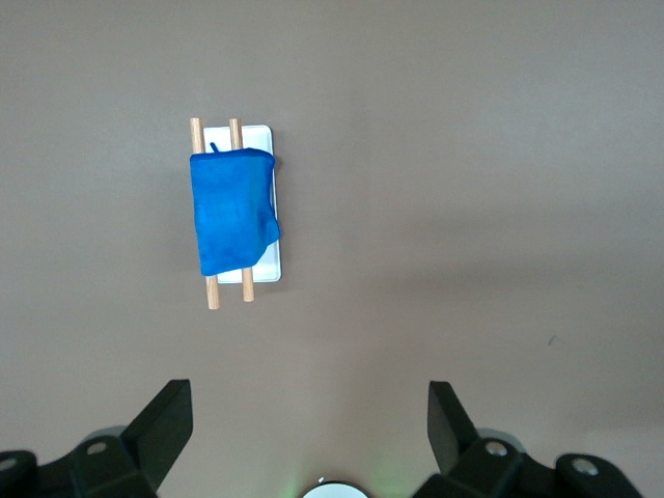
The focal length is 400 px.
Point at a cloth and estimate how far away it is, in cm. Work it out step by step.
Position in the image: (236, 223)
Endpoints: (231, 150), (240, 267)
Apparent size = √((240 - 231)² + (267 - 150)²) = 117 px
Actual size ≈ 15.1 cm
Depth = focal length × actual size / apparent size = 400 × 15.1 / 117 = 51.6 cm
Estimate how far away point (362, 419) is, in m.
0.70
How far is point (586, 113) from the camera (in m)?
0.60
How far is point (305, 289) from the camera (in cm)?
65.7
